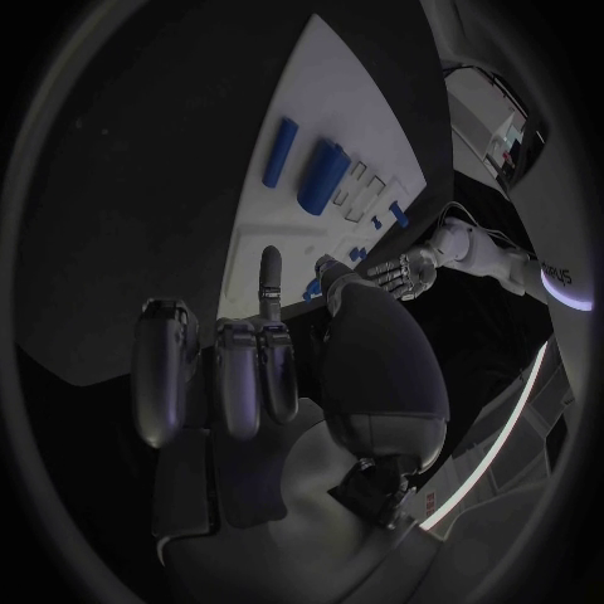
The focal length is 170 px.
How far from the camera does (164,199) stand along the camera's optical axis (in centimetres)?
10.6

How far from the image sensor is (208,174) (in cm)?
11.5

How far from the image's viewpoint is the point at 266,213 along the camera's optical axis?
0.178 metres

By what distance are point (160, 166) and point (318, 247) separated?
0.746 ft

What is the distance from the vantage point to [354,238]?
1.066 ft

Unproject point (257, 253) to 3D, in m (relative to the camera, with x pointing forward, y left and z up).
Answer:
(0.204, 0.050, 0.048)

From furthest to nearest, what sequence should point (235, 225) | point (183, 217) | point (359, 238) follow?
1. point (359, 238)
2. point (235, 225)
3. point (183, 217)

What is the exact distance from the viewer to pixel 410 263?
1.273 feet

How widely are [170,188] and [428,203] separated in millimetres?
584

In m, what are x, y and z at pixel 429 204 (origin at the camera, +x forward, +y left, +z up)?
(0.396, -0.405, 0.239)

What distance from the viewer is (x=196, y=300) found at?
23.4 centimetres

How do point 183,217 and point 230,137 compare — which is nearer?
point 230,137

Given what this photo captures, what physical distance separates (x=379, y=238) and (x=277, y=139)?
1.223 feet

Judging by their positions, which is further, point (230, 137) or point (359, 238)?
point (359, 238)

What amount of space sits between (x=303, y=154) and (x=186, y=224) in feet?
0.411

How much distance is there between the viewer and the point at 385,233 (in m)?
0.394

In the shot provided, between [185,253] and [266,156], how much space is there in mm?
120

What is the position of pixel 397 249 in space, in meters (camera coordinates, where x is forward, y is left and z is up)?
(0.584, -0.385, 0.161)

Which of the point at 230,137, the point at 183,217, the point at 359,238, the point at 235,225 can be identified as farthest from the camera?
the point at 359,238

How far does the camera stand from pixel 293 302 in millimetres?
444

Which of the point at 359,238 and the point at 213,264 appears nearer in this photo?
the point at 213,264

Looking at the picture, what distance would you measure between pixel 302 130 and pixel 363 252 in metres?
0.295

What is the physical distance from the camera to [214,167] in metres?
0.113
